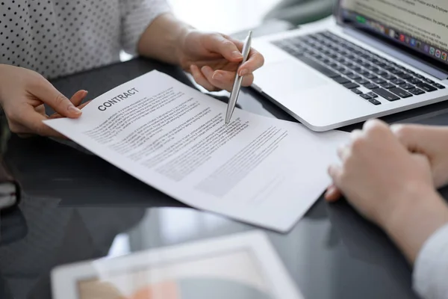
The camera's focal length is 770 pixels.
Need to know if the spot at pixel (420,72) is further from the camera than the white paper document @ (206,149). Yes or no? yes
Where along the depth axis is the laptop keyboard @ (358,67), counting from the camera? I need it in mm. 1015 millimetres
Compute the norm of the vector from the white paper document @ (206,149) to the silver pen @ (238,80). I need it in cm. 13.2 centimetres
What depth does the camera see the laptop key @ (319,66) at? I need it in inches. 40.4 inches
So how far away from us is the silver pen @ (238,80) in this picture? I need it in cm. 93.7 centimetres
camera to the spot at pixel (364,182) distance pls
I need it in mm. 760 millimetres
